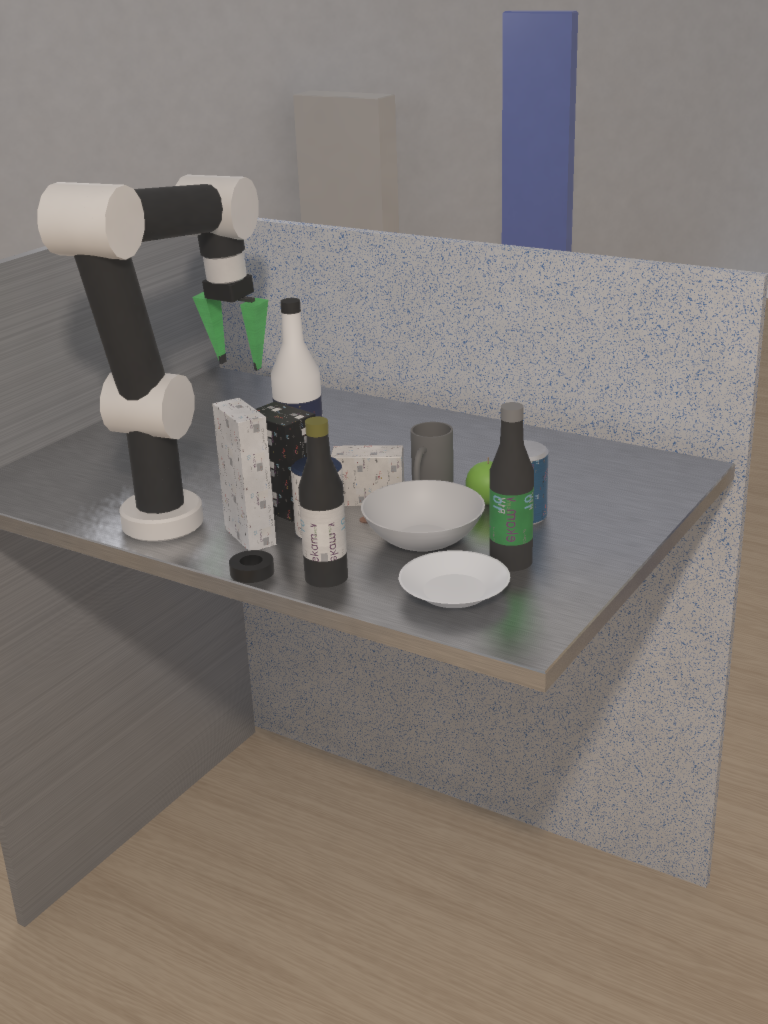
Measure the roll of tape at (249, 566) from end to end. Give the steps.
Real size ≈ 6.1 cm
Edges: (229, 566), (273, 566)
Size in the image = 273 - 229 = 44 px
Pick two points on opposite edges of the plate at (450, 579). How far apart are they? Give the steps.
Real size ≈ 14.6 cm
Edges: (399, 579), (509, 579)
Size in the image = 509 - 399 = 110 px
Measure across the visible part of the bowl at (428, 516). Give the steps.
Real size ≈ 16.8 cm
Edges: (364, 516), (480, 516)
Size in the image = 480 - 364 = 116 px
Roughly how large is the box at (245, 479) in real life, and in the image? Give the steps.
Real size ≈ 21.7 cm
Edges: (237, 398), (253, 549)
Size in the image = √((253 - 237)² + (549 - 398)²) = 152 px
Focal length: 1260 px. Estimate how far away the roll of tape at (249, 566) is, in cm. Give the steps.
Distance from the camera = focal length × real size / size in the image = 1260 × 6.1 / 44 = 174.7 cm
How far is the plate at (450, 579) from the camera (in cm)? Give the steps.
Distance from the camera = focal length × real size / size in the image = 1260 × 14.6 / 110 = 167.2 cm
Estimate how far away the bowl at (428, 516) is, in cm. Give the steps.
Distance from the camera = focal length × real size / size in the image = 1260 × 16.8 / 116 = 182.5 cm
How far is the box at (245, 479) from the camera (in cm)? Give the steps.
Distance from the camera = focal length × real size / size in the image = 1260 × 21.7 / 152 = 179.9 cm
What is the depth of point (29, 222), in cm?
486.2
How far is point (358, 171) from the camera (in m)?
4.94
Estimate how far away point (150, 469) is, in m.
1.83
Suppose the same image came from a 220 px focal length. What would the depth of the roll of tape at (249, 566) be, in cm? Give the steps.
Distance from the camera = focal length × real size / size in the image = 220 × 6.1 / 44 = 30.5 cm
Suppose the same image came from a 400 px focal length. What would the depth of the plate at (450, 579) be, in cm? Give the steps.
Distance from the camera = focal length × real size / size in the image = 400 × 14.6 / 110 = 53.1 cm
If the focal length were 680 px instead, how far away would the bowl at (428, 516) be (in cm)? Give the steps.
Distance from the camera = focal length × real size / size in the image = 680 × 16.8 / 116 = 98.5 cm
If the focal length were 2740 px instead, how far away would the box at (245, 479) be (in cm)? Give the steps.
Distance from the camera = focal length × real size / size in the image = 2740 × 21.7 / 152 = 391.2 cm
